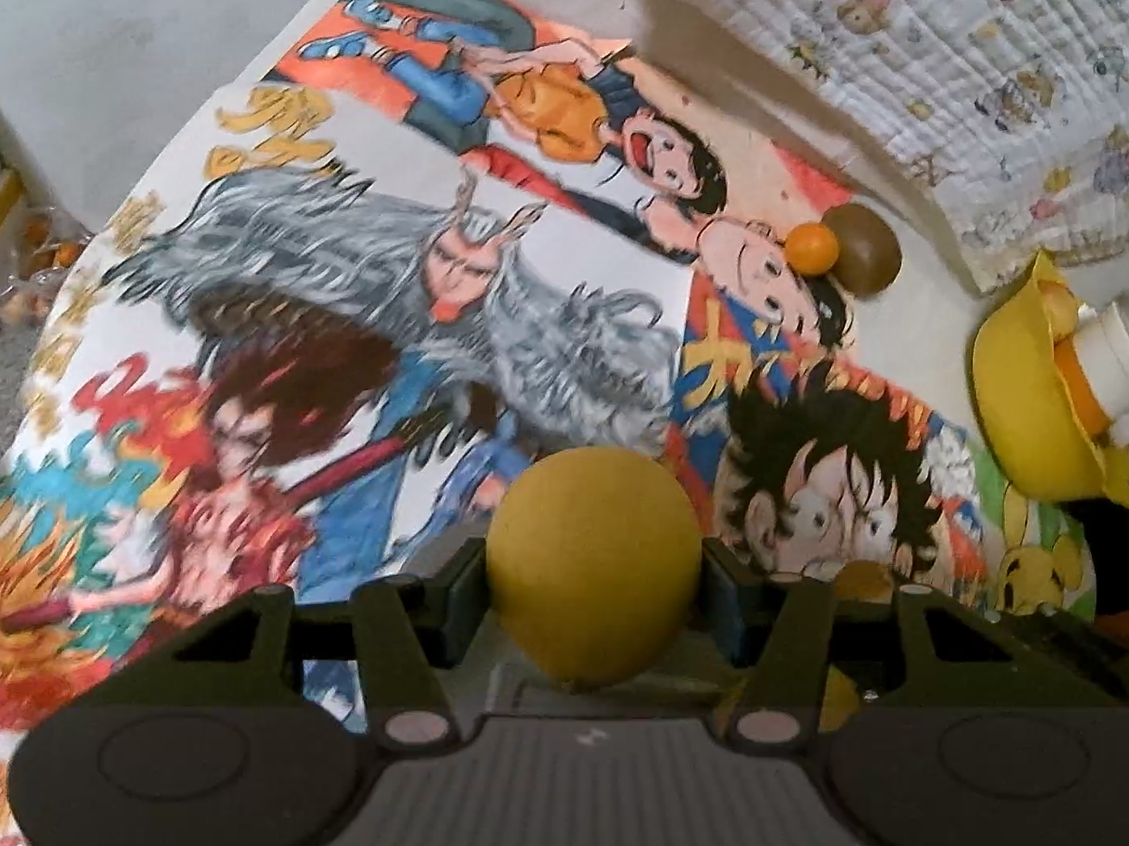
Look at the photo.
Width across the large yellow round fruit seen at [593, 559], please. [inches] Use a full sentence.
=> The physical width of the large yellow round fruit seen at [593, 559] comes out to 2 inches.
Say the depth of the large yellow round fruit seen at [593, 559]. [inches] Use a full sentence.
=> The depth of the large yellow round fruit seen at [593, 559] is 5 inches.
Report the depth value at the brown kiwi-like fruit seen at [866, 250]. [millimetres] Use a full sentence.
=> In this image, the depth of the brown kiwi-like fruit seen at [866, 250] is roughly 350 millimetres.
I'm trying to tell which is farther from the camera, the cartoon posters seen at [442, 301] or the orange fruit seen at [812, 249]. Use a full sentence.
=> Of the cartoon posters seen at [442, 301] and the orange fruit seen at [812, 249], the more distant from the viewpoint is the orange fruit.
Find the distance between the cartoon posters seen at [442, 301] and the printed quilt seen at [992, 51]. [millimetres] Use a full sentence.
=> The distance of the cartoon posters seen at [442, 301] from the printed quilt seen at [992, 51] is about 350 millimetres.
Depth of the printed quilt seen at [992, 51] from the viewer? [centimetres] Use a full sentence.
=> Relative to the camera, the printed quilt seen at [992, 51] sits at a depth of 25 centimetres.
